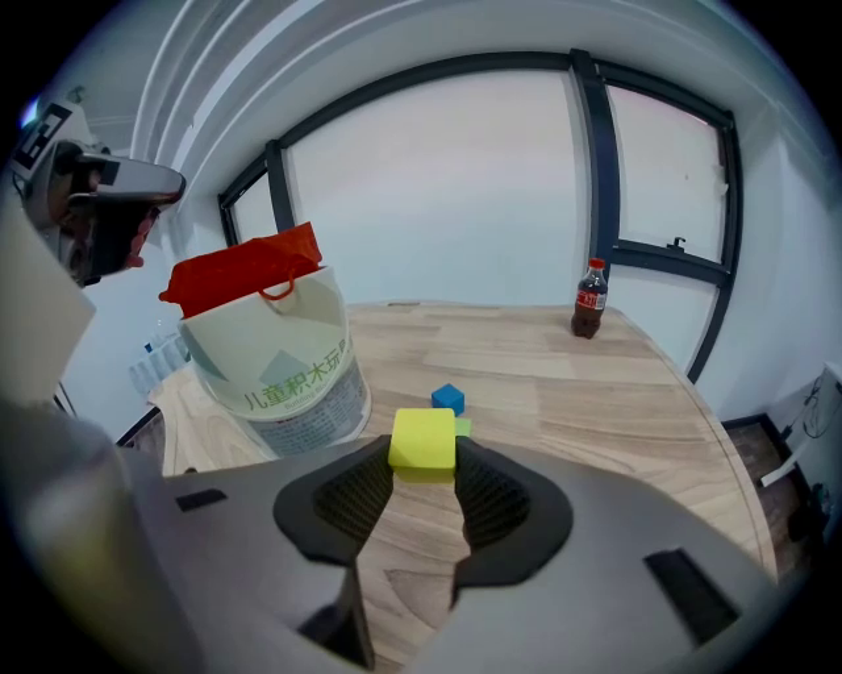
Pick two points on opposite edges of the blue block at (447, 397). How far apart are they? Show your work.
Actual span: about 3.8 cm
Opposite edges: (433, 393), (463, 403)
Apparent span = sqrt((463 - 433)^2 + (403 - 393)^2) = 32 px
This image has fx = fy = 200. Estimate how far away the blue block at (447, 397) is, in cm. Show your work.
Distance = focal length * actual span / apparent span = 200 * 3.8 / 32 = 23.8 cm
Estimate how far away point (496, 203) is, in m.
0.71
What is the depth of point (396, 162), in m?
0.74
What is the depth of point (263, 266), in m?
0.12
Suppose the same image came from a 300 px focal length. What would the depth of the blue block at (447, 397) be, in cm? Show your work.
Distance = focal length * actual span / apparent span = 300 * 3.8 / 32 = 35.6 cm
